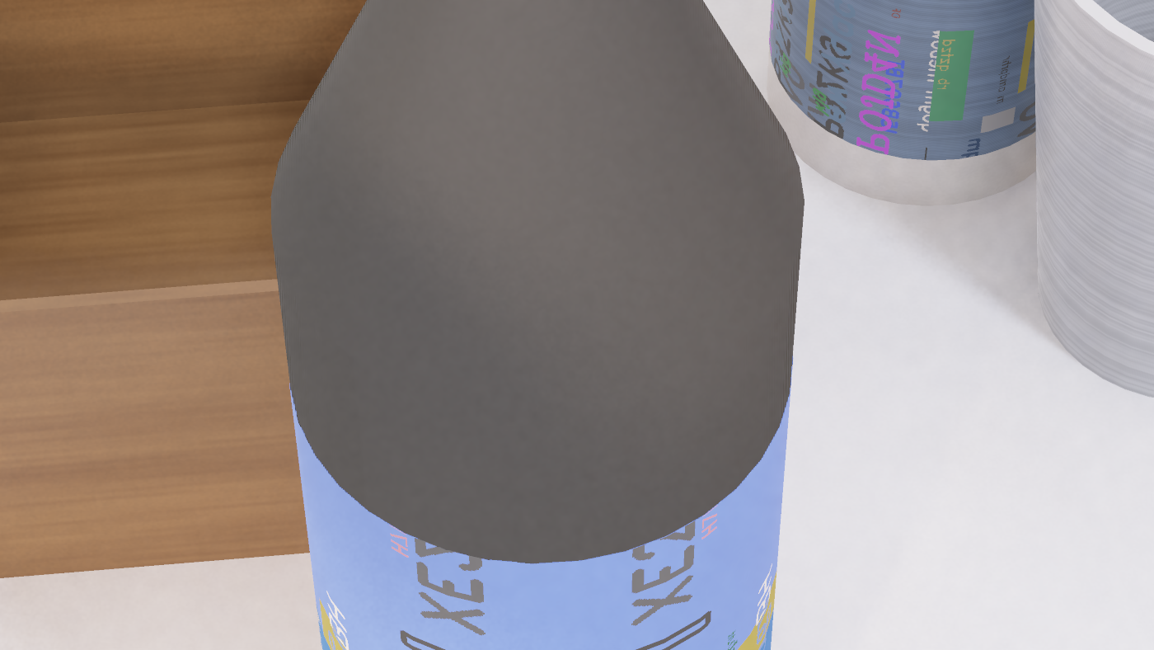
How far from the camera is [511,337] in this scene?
42.6 centimetres

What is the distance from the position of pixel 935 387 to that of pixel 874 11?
0.261 ft

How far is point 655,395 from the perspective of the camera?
43.5 centimetres

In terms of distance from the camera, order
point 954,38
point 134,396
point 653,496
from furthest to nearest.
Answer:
point 954,38, point 134,396, point 653,496

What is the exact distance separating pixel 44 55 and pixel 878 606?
22.0 cm

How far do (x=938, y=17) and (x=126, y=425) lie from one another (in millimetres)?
186

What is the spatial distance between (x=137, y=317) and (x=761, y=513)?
0.486ft

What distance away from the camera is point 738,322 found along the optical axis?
1.436ft

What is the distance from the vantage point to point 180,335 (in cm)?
58.5

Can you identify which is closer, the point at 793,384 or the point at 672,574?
the point at 672,574

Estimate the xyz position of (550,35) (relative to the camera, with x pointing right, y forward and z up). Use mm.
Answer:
(-3, 406, 37)

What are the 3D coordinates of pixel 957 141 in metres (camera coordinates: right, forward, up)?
(0.081, 0.684, 0.039)

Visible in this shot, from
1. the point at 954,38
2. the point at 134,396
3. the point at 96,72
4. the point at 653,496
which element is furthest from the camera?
the point at 96,72

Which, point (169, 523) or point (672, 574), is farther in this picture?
point (169, 523)

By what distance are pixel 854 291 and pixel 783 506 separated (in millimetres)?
59

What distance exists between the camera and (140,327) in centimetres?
58.2

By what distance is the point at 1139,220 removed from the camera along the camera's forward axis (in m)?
0.618

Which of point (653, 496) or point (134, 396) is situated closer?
point (653, 496)

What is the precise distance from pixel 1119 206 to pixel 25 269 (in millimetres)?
234

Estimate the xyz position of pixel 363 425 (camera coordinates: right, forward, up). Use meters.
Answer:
(-0.030, 0.448, -0.014)

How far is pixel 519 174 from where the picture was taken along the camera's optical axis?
1.360 ft

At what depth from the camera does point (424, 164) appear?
41.9 cm

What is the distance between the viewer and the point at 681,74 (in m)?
0.420
